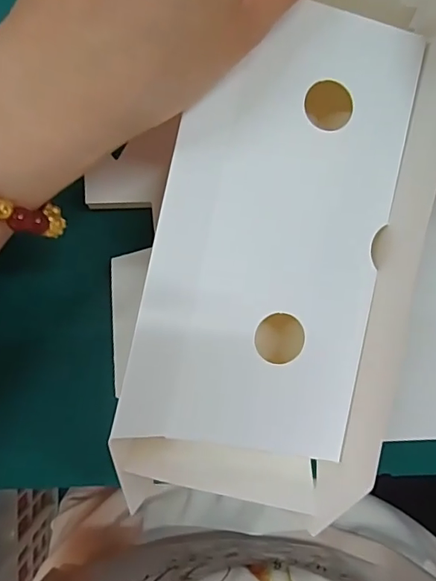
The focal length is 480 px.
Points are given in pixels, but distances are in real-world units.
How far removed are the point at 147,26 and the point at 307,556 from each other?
263mm

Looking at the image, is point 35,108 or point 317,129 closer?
point 35,108

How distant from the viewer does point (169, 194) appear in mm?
177

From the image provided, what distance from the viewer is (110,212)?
0.236m

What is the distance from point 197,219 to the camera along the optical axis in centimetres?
18.2

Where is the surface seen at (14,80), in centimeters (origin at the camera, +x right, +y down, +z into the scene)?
(-5.8, -6.1, 13.9)

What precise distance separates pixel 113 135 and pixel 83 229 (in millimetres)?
85

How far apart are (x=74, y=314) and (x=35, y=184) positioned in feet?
0.322

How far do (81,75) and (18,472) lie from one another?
0.684ft

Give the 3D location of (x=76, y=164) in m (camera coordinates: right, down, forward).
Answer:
(-0.046, -0.041, 0.157)

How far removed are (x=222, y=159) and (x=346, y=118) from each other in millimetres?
54

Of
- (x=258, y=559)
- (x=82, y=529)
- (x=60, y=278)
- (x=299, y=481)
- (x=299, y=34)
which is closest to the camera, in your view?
(x=299, y=34)

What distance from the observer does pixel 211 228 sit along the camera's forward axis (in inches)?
7.25

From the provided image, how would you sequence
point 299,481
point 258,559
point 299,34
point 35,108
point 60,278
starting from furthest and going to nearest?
point 258,559 > point 60,278 > point 299,481 > point 299,34 > point 35,108

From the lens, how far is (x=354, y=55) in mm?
182

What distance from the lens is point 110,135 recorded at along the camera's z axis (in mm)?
155

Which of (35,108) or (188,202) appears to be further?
(188,202)

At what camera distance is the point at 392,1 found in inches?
7.19

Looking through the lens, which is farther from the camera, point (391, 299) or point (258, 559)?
point (258, 559)

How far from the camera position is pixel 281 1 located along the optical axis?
0.514 ft

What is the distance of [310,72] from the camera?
181mm

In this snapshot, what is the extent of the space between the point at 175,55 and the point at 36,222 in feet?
0.231

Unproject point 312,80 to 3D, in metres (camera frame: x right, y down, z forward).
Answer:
(0.037, -0.083, 0.182)
